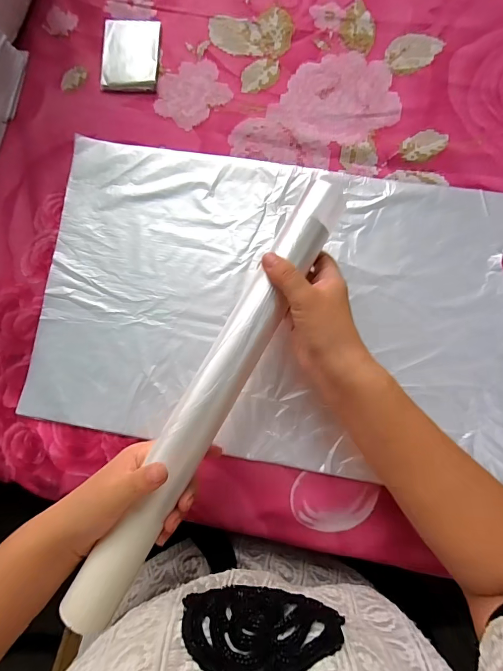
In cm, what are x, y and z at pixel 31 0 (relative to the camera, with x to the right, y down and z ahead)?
(-25.3, -38.4, 40.7)

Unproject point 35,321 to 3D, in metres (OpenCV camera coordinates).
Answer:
(-0.226, -0.014, 0.373)

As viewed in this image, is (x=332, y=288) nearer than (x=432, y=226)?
Yes

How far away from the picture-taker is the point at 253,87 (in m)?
0.395

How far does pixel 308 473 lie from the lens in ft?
1.113

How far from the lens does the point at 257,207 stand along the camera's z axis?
0.374m

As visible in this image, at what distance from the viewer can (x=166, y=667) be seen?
0.627ft

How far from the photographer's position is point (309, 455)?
34.1 cm

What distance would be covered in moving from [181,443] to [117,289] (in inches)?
7.24

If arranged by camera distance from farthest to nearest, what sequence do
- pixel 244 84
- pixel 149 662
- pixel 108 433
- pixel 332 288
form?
1. pixel 244 84
2. pixel 108 433
3. pixel 332 288
4. pixel 149 662

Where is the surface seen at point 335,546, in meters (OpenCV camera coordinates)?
(0.079, 0.198, 0.334)

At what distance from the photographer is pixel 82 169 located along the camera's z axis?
1.273 ft

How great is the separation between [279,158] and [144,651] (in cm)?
42.1

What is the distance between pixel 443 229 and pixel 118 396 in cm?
36.8

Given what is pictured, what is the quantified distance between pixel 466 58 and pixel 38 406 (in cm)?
58.2

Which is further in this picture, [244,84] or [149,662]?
[244,84]

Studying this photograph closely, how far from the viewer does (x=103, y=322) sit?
0.365m

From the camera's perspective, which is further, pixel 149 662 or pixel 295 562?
pixel 295 562

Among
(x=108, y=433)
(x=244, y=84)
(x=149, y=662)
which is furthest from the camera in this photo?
(x=244, y=84)

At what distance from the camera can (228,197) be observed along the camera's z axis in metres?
0.377

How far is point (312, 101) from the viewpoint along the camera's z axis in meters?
0.389

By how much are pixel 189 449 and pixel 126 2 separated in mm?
504

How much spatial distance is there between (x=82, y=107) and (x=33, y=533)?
0.423 meters
